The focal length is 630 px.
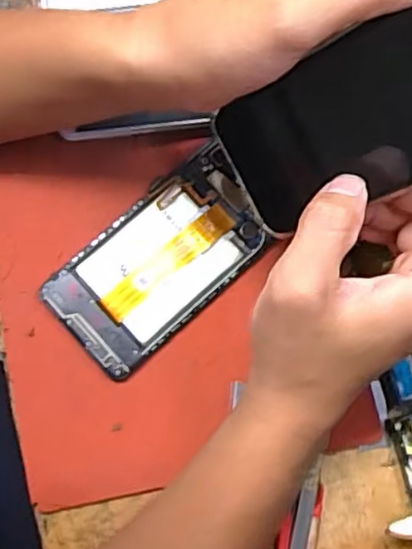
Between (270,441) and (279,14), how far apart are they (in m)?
0.181

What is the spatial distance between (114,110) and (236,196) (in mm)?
102

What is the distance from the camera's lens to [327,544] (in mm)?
366

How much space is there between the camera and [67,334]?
367 millimetres

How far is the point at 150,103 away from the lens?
30.4 centimetres

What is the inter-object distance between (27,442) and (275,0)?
0.264 metres

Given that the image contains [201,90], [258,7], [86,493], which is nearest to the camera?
[258,7]

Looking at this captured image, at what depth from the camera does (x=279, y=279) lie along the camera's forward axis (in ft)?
0.868

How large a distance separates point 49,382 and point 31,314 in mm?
41

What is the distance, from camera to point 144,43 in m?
0.272

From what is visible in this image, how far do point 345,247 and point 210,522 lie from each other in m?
0.139

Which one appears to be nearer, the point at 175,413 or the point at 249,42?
the point at 249,42

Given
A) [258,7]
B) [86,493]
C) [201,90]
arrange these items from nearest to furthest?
[258,7]
[201,90]
[86,493]

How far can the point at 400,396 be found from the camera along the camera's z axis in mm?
381

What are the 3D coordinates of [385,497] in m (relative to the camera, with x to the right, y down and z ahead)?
(0.101, 0.126, 0.372)

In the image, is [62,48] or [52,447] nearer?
[62,48]

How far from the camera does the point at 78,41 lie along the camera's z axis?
0.938 feet

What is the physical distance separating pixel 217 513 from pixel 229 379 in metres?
0.094

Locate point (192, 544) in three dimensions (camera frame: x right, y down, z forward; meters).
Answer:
(-0.007, 0.123, 0.292)

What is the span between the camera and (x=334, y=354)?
0.275 metres

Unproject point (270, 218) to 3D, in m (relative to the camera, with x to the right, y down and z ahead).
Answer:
(0.033, -0.030, 0.332)

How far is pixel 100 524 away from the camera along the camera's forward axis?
35.6cm

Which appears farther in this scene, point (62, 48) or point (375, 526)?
point (375, 526)
